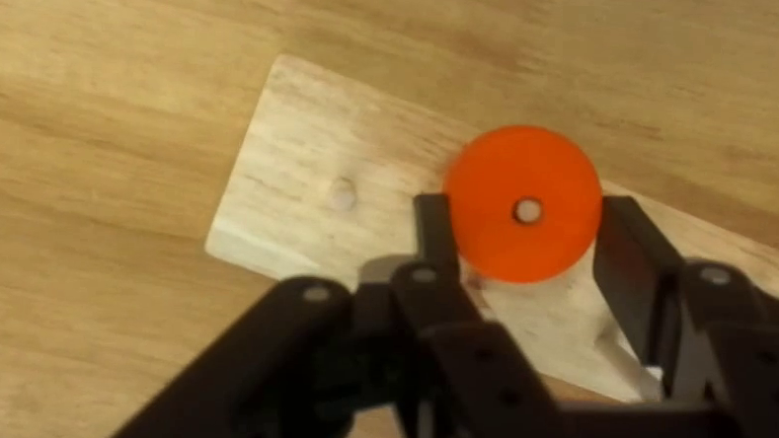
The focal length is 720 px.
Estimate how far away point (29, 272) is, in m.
0.19
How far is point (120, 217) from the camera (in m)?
0.19
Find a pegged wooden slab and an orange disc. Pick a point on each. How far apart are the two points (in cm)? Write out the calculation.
Pegged wooden slab: pixel (347, 149), depth ≈ 19.1 cm
Orange disc: pixel (522, 182), depth ≈ 16.4 cm
Gap in the image plane ≈ 4.2 cm
Depth gap = 19.1 − 16.4 = 2.7 cm
Straight-line distance = √(gap in the image plane² + depth gap²) = √(4.2² + 2.7²) = 5.0 cm
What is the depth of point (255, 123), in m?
0.19
